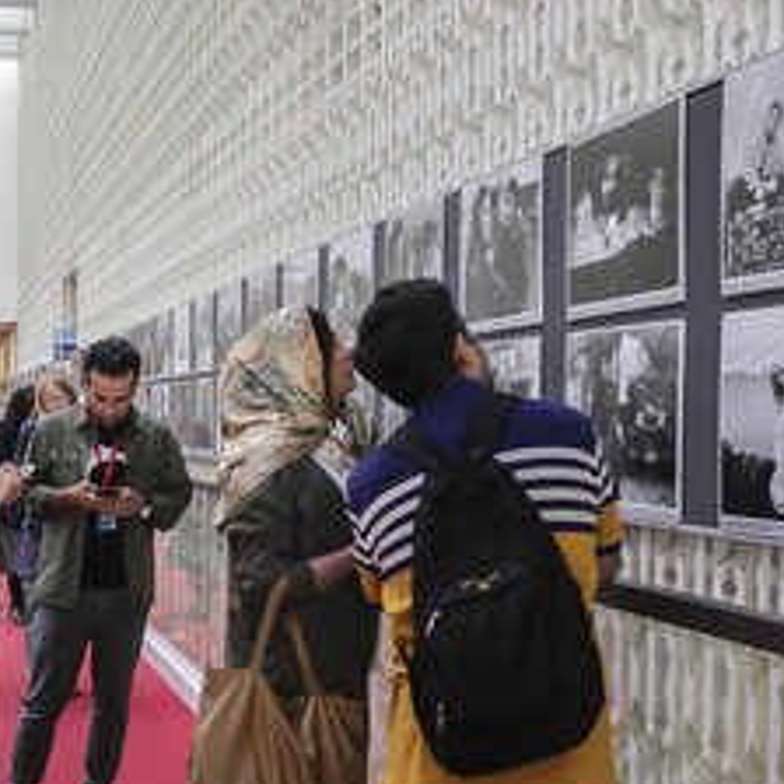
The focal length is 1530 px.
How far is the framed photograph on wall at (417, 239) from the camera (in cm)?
473.8
